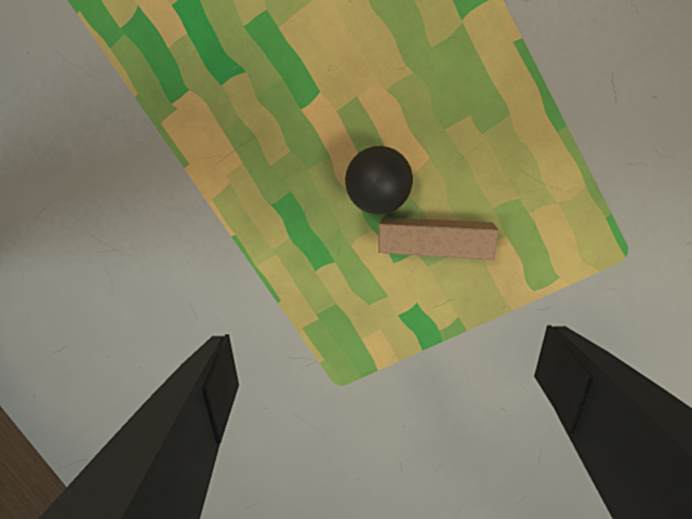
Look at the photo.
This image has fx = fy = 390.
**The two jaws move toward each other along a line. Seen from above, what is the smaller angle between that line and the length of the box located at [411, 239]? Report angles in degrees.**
2 degrees

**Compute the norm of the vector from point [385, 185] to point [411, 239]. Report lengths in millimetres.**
44 mm

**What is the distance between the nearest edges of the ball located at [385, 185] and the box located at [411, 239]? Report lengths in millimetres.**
6 mm

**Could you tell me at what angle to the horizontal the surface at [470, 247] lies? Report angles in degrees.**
0 degrees

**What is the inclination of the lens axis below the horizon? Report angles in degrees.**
69 degrees

